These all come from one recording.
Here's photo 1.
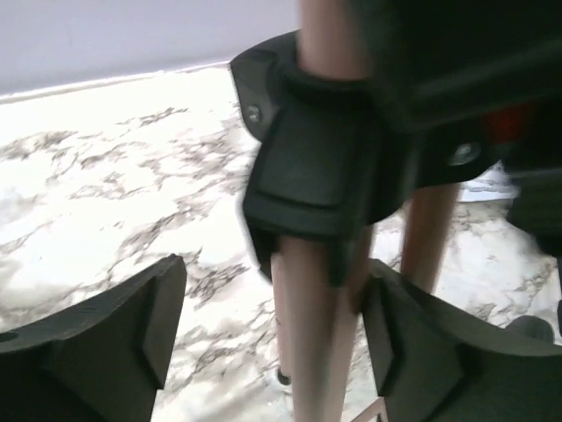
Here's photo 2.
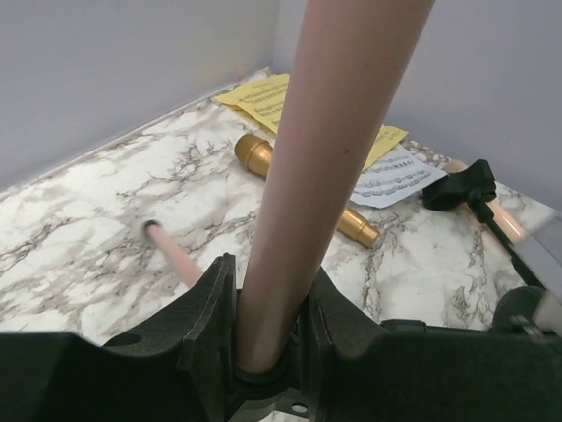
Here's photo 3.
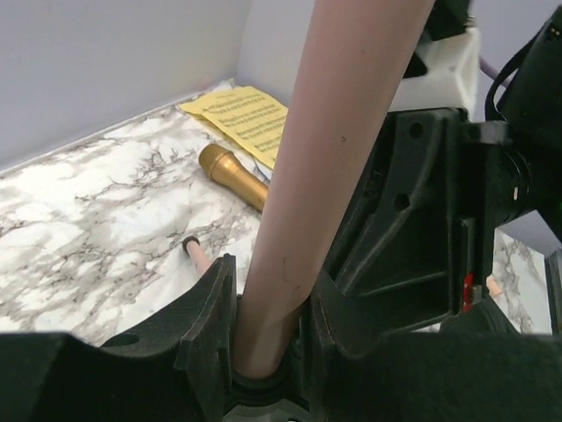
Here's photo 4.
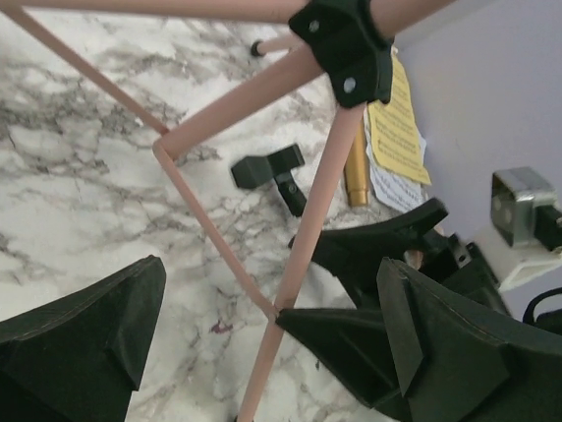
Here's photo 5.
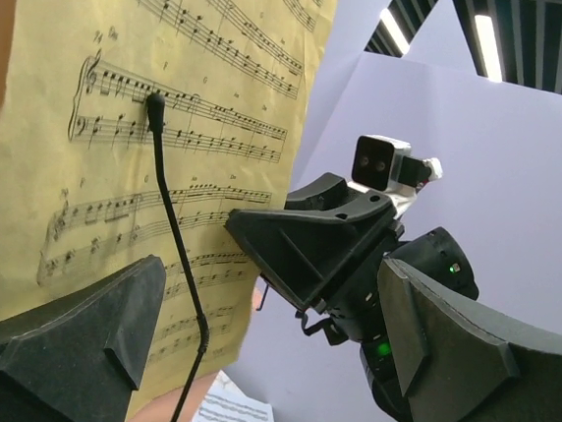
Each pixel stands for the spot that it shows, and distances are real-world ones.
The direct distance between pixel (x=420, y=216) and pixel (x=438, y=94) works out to 10.9 inches.
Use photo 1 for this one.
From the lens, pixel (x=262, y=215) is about 3.2 inches away.
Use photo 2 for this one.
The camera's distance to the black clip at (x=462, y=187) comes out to 21.3 inches.
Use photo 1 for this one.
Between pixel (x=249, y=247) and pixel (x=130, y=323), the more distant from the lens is pixel (x=249, y=247).
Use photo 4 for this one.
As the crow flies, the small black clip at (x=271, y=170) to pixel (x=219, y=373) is 8.2 inches.
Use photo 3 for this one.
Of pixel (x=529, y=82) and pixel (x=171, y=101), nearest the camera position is pixel (x=529, y=82).
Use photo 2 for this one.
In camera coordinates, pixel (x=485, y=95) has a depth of 25.6 inches.
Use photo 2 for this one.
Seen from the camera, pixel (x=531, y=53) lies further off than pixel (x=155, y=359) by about 21.2 inches.
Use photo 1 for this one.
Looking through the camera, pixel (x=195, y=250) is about 17.0 inches away.
